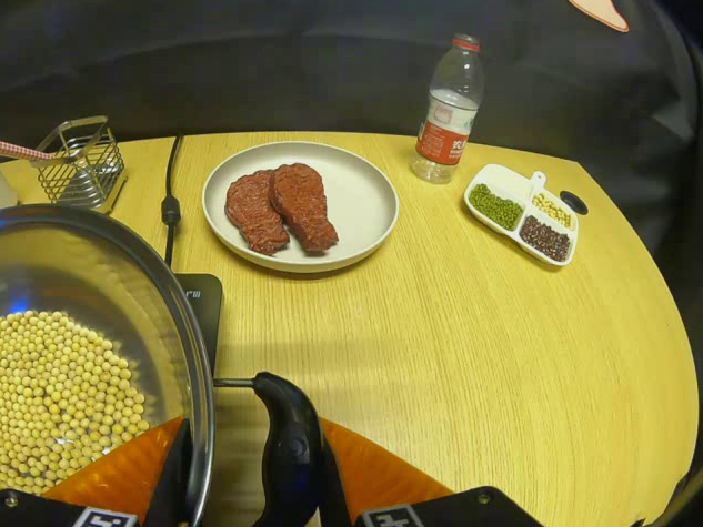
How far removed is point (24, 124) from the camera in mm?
316

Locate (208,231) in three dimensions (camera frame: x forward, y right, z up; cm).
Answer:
(34.7, -14.7, 3.9)

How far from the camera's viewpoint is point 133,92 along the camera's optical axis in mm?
381

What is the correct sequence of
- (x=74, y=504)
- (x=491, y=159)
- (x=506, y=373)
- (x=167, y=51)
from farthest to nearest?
(x=491, y=159) > (x=167, y=51) > (x=506, y=373) > (x=74, y=504)

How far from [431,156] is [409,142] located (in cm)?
11.8

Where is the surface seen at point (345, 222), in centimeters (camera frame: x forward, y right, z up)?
(38.3, -0.5, 5.0)

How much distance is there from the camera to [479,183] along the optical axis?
1.512ft

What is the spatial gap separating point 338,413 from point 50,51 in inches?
23.10

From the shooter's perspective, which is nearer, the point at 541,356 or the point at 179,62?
the point at 541,356

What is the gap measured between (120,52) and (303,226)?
1.243ft

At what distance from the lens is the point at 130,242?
0.156 metres

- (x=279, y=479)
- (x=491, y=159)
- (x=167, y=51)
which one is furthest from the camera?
(x=491, y=159)

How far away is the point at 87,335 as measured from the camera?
0.179 metres

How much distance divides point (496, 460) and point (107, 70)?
2.193 feet

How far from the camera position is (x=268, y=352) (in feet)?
0.903

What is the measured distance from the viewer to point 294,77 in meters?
0.434

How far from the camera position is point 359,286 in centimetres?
33.6

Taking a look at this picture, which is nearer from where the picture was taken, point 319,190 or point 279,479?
point 279,479

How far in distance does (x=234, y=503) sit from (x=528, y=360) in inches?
11.34

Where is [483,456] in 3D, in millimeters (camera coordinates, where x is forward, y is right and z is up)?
(240, 123, -170)

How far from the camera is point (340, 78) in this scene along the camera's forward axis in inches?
17.63

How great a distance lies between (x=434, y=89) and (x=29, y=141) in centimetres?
57.7
